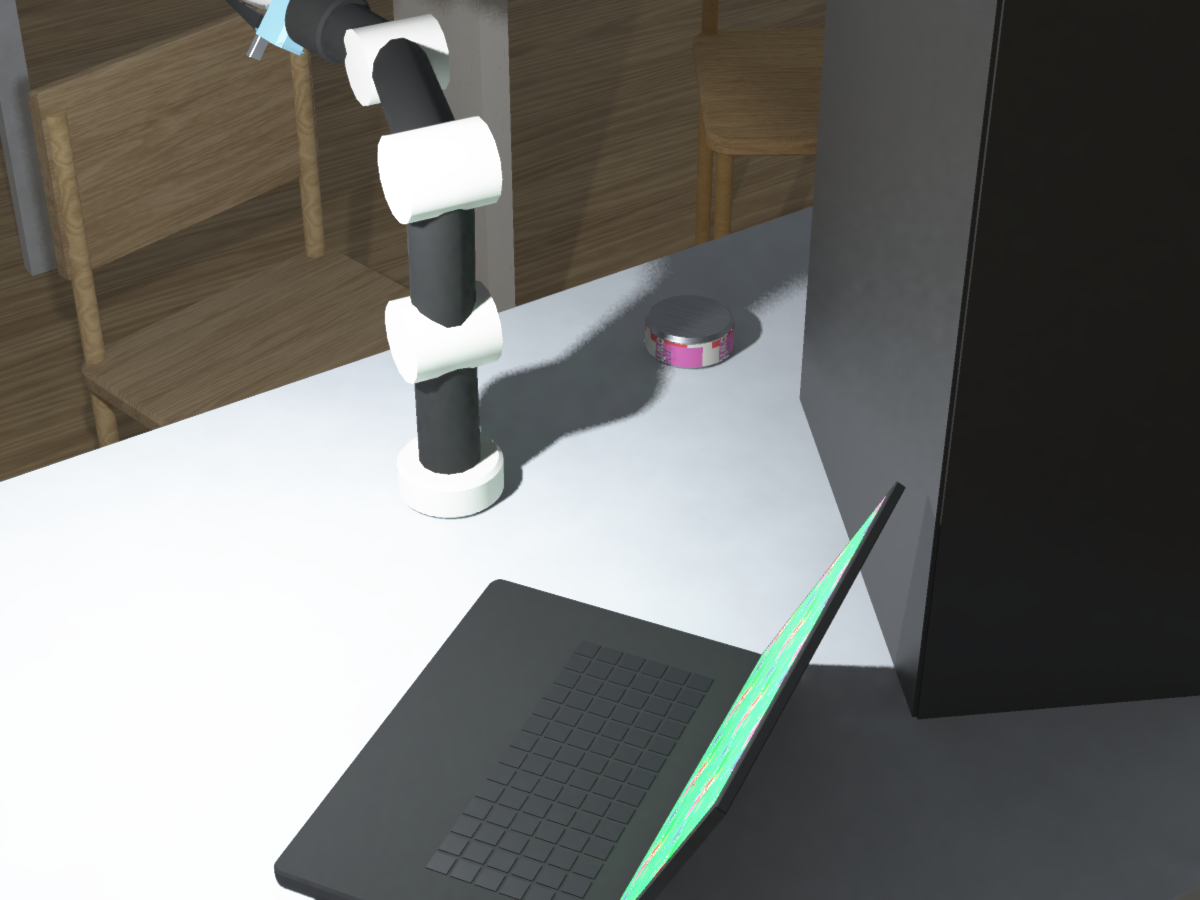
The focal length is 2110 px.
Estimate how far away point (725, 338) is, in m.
1.99
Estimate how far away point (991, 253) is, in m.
1.37
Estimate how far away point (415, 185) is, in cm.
161.0
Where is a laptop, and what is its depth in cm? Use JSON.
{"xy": [559, 752], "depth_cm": 156.0}
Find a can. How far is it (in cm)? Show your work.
Position in the image: (689, 332)
Edges: (645, 332), (733, 332)
Size in the image = 733 − 645 = 88 px
Real size ≈ 8.3 cm
Depth = focal length × real size / size in the image = 2110 × 8.3 / 88 = 199.0 cm
